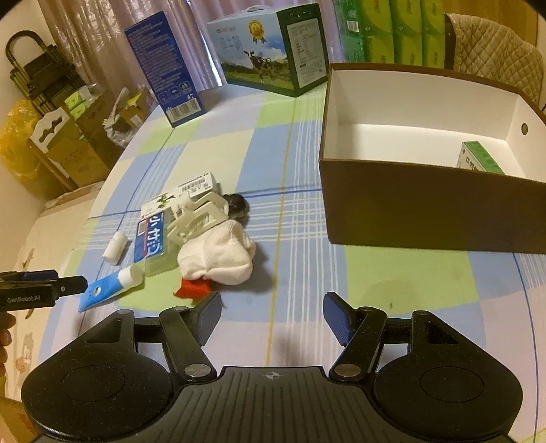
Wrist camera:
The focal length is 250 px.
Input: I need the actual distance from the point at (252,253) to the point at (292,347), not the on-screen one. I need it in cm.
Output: It's about 10.3 cm.
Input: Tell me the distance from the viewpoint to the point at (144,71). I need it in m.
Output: 0.405 m or so.
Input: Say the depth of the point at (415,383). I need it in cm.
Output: 4.8 cm from the camera.
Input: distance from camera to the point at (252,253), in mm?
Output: Close to 265 mm.
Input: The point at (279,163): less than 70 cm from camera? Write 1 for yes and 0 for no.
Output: 1
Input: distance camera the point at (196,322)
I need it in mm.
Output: Looks like 90 mm.
